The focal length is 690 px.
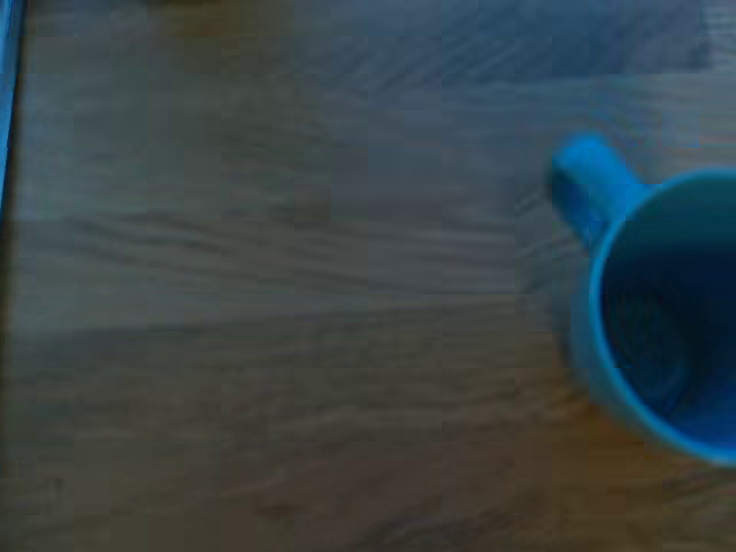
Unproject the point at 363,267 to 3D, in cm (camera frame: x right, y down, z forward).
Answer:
(-0.8, -0.7, 40.1)

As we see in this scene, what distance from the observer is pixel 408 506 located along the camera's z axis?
37.5cm

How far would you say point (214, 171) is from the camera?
1.365 feet

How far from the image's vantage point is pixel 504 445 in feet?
1.244

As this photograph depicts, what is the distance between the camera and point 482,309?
39.3 centimetres

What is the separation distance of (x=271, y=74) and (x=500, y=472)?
27.2cm

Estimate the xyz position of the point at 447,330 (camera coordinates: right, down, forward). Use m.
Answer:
(0.040, 0.029, 0.392)

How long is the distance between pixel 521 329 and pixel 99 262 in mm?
249

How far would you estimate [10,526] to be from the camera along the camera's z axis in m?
0.381

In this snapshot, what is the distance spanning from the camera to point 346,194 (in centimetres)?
40.9

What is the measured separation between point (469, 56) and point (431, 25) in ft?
0.104

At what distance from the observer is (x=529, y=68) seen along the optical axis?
0.421 metres

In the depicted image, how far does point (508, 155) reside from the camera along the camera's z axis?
0.410 m

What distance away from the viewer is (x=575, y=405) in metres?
0.382

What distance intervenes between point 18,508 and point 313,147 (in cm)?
26.2

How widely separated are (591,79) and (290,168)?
7.45 inches

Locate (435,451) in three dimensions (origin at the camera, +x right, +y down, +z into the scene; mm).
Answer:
(32, 94, 380)

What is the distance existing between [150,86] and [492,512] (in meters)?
0.323
